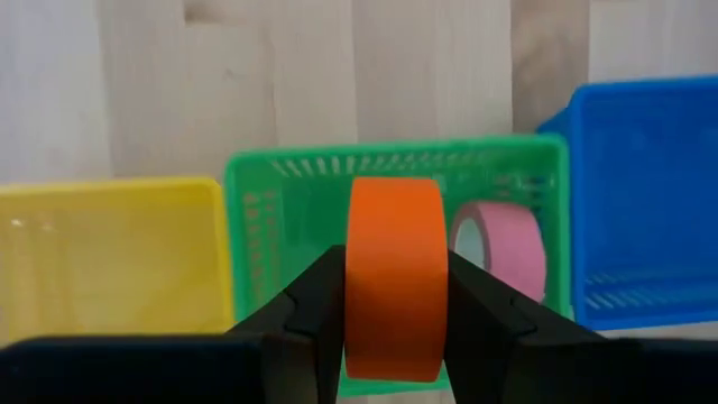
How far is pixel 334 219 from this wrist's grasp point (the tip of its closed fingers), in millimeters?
112

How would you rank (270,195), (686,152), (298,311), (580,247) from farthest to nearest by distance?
(686,152) > (270,195) > (580,247) > (298,311)

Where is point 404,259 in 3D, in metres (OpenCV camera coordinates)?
(0.011, 0.014, 0.086)

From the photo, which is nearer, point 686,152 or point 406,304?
point 406,304

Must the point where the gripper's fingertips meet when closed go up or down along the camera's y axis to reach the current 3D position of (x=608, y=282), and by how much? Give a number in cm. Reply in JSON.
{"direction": "down", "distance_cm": 3.0}

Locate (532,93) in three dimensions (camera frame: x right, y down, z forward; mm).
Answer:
(110, -68, 228)

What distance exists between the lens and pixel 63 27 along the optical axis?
0.209 metres

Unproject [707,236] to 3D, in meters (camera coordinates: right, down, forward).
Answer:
(0.230, 0.022, 0.238)

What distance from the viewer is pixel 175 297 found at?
22.0 centimetres

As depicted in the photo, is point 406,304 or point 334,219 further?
point 334,219

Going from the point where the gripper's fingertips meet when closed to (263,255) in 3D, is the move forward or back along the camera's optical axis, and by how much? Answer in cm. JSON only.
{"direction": "forward", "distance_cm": 8.4}

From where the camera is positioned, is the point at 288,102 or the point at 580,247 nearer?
the point at 580,247

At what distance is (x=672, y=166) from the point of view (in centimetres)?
23.0

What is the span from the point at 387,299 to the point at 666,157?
0.801 feet

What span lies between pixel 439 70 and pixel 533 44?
2.43 inches

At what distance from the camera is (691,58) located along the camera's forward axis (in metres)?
0.231

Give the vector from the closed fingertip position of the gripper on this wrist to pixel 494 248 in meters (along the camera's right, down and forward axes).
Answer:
(0.053, 0.003, 0.061)

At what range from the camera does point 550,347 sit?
0.052 m

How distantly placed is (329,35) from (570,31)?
150 millimetres

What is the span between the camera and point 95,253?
0.215 m

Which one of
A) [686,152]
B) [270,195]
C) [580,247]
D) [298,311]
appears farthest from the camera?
[686,152]

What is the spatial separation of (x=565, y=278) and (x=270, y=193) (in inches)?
6.11

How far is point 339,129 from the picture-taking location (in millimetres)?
223

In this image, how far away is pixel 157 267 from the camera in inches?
8.59

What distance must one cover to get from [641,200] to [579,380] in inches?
9.66

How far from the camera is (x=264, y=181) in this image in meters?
0.185

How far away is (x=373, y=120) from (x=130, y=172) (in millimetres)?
150
